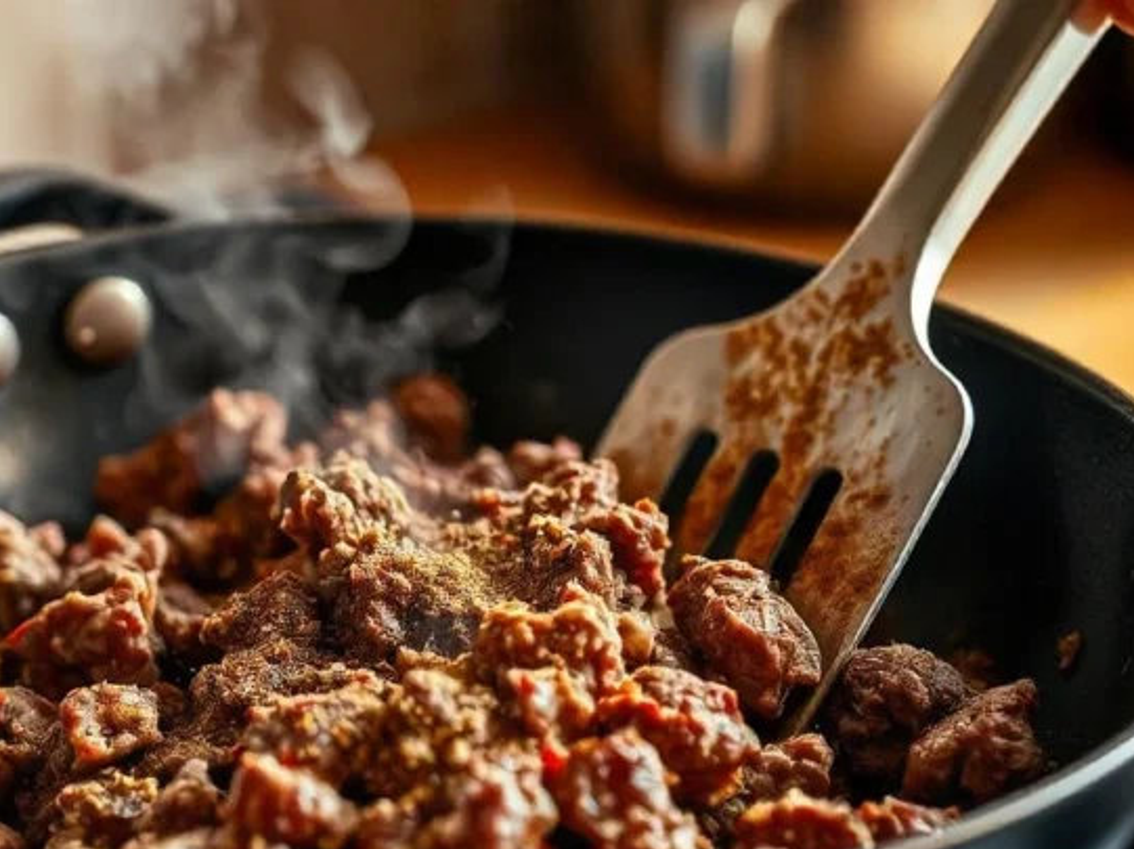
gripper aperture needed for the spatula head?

Best guess: 0.079 m.

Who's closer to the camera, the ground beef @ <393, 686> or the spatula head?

The closer one is the ground beef.

